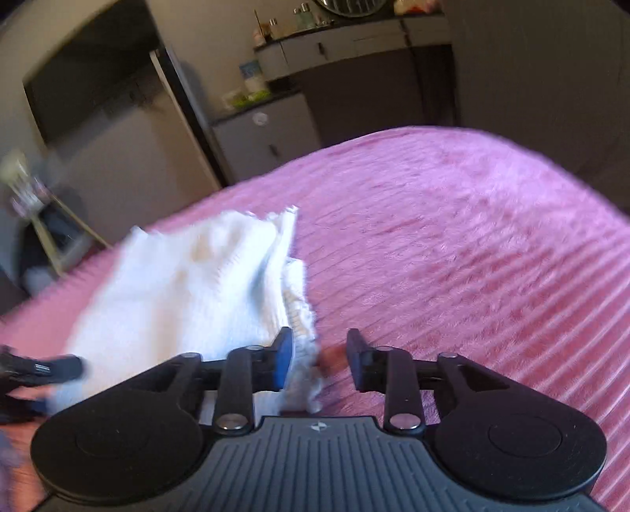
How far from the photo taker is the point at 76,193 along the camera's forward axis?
4.471ft

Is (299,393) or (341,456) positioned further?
(299,393)

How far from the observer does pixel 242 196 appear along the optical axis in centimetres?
34.2

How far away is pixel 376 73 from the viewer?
49.70 inches

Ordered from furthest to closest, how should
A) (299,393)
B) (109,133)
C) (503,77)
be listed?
1. (109,133)
2. (503,77)
3. (299,393)

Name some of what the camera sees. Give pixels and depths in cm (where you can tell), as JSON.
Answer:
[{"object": "garment", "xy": [189, 284]}, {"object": "small stand", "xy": [47, 221]}, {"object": "bedspread", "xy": [473, 256], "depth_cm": 17.1}]

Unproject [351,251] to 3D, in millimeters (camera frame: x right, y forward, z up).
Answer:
(23, 211, 12)

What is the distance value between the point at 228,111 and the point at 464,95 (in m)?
1.07

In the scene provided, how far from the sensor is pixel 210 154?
48.71 inches

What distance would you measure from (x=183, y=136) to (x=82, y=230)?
0.96 metres

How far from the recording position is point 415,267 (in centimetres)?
18.1

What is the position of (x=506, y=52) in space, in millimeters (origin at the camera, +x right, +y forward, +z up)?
(682, 682, 783)

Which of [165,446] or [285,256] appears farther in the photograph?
[285,256]

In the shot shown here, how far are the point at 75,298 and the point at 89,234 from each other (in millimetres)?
1631

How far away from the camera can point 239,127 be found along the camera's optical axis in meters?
1.04

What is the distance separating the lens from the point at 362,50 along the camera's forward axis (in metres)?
0.93

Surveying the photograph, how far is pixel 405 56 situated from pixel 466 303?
1621mm

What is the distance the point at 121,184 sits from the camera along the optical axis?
4.683 ft
